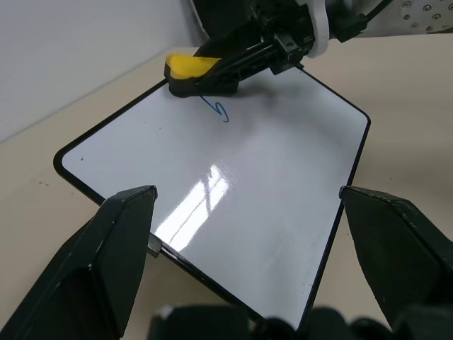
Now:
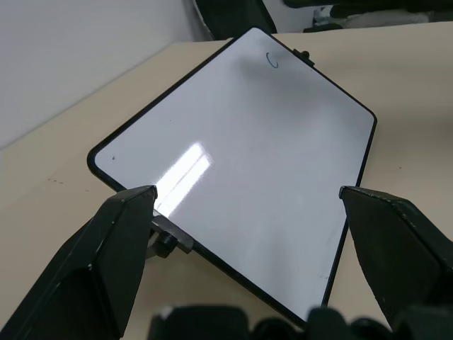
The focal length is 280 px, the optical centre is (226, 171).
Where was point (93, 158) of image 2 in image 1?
[60, 159]
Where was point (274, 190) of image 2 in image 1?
[256, 194]
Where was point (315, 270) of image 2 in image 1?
[297, 279]
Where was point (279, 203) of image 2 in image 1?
[260, 208]
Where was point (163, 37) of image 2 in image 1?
[160, 42]
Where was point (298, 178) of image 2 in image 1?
[282, 181]
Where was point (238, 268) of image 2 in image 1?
[212, 276]
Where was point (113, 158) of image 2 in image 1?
[81, 159]
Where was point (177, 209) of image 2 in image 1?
hidden
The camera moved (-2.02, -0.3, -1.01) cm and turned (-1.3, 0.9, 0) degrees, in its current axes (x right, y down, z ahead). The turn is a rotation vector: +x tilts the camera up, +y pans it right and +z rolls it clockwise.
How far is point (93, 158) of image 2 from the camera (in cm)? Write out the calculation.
Same point in image 1: (60, 159)
Lens distortion: small
With the camera's turn undone = (60, 159) rotated by (1.3, -0.9, 0) degrees = (54, 152)
Disparity in x = 54 - 93 = -39 px
Pixels from centre = 54 - 226 = -172 px
Depth = (focal length · move right - pixels from centre · move ahead) / disparity = (280 · (-2.02) - (-172) · (-1.01)) / (-39) = (-565.6 - 173.72) / (-39) = -739.32 / (-39) = 19.0 cm
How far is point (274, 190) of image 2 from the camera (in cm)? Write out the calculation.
Same point in image 1: (256, 194)
Lens distortion: small
With the camera's turn undone = (256, 194) rotated by (1.3, -0.9, 0) degrees = (252, 188)
Disparity in x = 252 - 274 = -22 px
Pixels from centre = 252 - 226 = 26 px
Depth = (focal length · move right - pixels from centre · move ahead) / disparity = (280 · (-2.02) - 26 · (-1.01)) / (-22) = (-565.6 - (-26.26)) / (-22) = -539.34 / (-22) = 24.5 cm
